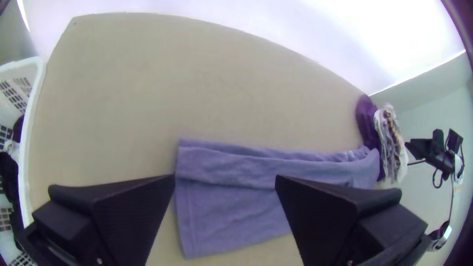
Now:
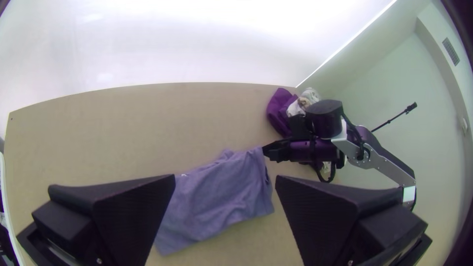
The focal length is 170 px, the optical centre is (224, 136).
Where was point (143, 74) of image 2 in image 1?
[254, 31]
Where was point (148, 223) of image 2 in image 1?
on the gripper
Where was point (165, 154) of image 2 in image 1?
[290, 121]
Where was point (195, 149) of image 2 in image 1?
[313, 124]
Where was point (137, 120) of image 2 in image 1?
[265, 74]
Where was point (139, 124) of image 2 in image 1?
[266, 79]
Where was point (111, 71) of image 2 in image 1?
[222, 14]
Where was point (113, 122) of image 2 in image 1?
[238, 65]
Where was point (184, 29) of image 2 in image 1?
[314, 6]
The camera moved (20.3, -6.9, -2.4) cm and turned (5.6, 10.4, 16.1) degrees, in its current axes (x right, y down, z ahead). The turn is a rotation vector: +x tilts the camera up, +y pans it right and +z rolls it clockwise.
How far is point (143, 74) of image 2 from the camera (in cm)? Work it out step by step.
In image 1: (254, 31)
Lens distortion: too large to triangulate
Depth ≈ 51.7 cm
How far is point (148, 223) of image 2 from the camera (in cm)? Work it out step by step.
In image 1: it moves with the camera, so can't triangulate
Depth ≈ 7.1 cm
